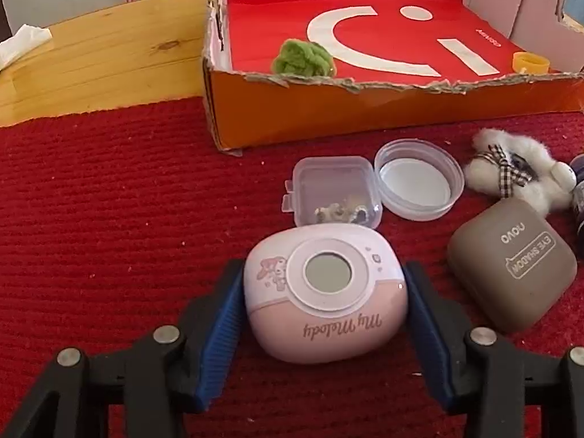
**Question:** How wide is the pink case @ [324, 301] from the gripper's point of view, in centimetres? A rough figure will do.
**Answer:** 5 cm

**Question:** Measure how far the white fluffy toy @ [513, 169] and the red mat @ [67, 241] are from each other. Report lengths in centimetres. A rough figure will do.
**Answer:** 21 cm

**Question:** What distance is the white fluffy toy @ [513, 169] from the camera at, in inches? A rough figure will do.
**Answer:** 6 in

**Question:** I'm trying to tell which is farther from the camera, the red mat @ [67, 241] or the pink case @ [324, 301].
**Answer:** The red mat

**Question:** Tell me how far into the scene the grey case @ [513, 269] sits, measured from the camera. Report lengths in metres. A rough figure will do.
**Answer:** 0.11 m

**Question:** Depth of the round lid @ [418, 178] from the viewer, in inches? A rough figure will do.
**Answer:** 6 in

